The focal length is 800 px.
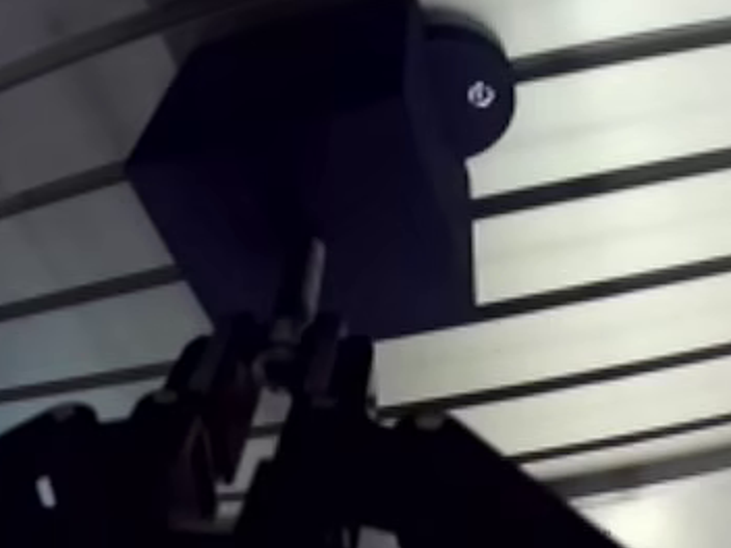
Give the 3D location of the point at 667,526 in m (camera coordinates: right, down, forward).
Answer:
(0.162, 0.138, 0.394)

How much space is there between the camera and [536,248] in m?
0.291

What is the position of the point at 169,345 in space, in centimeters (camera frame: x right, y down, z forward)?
(-8.6, 3.1, 34.0)

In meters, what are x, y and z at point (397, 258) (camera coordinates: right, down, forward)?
(0.008, -0.004, 0.209)

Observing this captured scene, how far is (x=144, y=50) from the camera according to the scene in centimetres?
24.9

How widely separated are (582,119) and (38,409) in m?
0.293

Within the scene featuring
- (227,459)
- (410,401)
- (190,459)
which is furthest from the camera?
(410,401)

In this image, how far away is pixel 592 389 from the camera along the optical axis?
1.112 ft

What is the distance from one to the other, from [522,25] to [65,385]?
0.884 feet

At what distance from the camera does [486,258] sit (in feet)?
0.971

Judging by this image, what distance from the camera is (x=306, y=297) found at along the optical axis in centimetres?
18.8

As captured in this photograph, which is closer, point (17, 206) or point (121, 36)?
point (121, 36)

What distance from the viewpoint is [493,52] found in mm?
233

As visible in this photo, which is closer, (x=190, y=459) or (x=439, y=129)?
(x=190, y=459)

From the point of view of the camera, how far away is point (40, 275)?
1.042 ft

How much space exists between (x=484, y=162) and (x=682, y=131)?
0.070 metres

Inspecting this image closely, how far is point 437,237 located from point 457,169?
0.044 metres

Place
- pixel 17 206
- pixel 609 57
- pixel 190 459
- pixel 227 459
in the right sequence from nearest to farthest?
pixel 190 459 < pixel 227 459 < pixel 609 57 < pixel 17 206

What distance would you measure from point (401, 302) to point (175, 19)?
119mm

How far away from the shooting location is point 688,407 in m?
0.344

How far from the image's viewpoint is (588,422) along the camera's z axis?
0.354 m

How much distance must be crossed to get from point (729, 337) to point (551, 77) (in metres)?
0.148

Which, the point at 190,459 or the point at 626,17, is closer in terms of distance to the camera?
the point at 190,459
